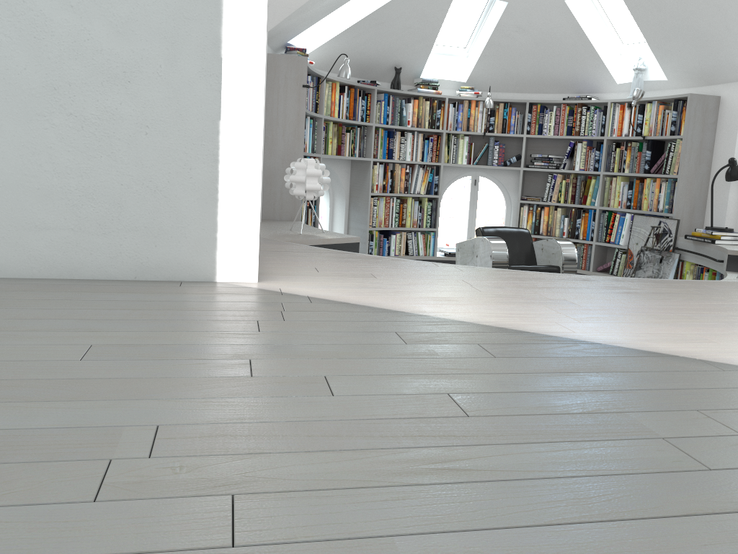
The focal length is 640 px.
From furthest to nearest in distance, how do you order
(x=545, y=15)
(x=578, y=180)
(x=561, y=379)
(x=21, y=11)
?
(x=578, y=180) > (x=545, y=15) > (x=21, y=11) > (x=561, y=379)

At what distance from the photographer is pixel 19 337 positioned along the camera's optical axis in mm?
1651

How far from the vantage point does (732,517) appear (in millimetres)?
956

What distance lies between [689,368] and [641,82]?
5766mm

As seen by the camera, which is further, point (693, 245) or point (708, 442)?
point (693, 245)

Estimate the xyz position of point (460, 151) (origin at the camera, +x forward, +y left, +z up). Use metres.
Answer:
(7.54, -1.08, 1.25)

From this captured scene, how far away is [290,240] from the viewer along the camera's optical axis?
4.05m

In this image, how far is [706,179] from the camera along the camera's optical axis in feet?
20.5

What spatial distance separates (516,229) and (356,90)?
2.31 m

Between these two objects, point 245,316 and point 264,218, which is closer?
point 245,316

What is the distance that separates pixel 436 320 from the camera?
6.91ft

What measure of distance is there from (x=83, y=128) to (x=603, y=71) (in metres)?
6.04

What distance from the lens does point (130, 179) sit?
95.5 inches

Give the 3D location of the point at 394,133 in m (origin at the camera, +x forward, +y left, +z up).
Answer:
(7.30, -0.29, 1.42)

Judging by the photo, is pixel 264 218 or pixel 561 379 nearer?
pixel 561 379

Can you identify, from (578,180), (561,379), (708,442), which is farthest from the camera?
(578,180)

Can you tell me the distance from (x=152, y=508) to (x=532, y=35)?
6.85 m

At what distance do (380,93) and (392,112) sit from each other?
330mm

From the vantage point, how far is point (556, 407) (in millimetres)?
1370

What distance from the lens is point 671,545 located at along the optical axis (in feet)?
2.86

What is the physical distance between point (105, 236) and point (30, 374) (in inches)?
44.7

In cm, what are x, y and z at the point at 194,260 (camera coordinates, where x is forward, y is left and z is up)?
(252, 69, -1)

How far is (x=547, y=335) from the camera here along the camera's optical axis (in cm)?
199
